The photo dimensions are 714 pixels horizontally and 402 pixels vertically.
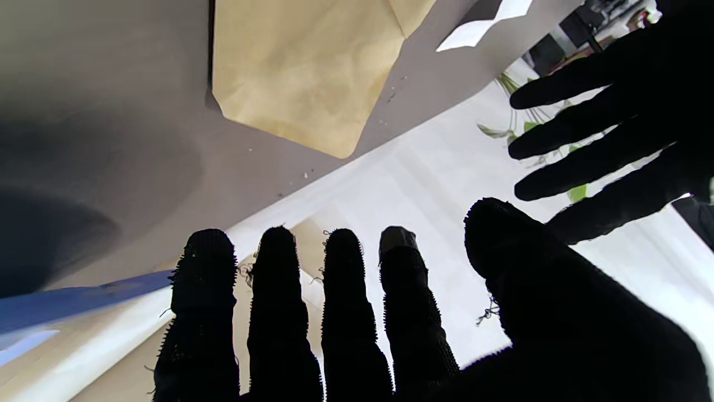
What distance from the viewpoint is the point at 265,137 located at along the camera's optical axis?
0.950 feet

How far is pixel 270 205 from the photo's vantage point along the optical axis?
551 mm

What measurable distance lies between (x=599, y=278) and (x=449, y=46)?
1.210 ft

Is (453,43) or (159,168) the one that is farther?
(453,43)

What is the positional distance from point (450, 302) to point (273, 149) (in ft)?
1.474

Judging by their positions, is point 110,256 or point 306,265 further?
point 306,265

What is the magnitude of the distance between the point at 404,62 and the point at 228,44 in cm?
21.4

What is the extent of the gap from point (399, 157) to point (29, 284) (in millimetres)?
604

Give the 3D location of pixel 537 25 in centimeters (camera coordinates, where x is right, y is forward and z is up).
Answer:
(32.5, 52.9, 30.6)

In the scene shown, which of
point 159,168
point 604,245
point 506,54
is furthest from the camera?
point 604,245

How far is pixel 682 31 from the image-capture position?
16.4cm

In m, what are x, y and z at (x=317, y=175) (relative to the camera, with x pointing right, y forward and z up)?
(-0.063, 0.561, 0.046)

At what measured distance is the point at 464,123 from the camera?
789mm

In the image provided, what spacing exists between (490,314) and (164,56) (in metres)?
0.648

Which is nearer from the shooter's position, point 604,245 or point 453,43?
point 453,43

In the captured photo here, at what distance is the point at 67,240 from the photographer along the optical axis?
0.239m

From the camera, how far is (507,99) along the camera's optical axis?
2.872 ft

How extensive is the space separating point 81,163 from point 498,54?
2.039ft

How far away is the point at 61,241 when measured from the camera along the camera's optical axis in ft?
0.774

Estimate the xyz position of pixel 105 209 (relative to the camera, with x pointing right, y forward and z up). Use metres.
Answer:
(-0.190, 0.233, -0.006)

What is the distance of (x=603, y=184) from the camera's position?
82.3 cm

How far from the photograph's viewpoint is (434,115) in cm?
71.8

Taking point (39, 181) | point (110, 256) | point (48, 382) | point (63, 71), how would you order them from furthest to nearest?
1. point (48, 382)
2. point (110, 256)
3. point (39, 181)
4. point (63, 71)
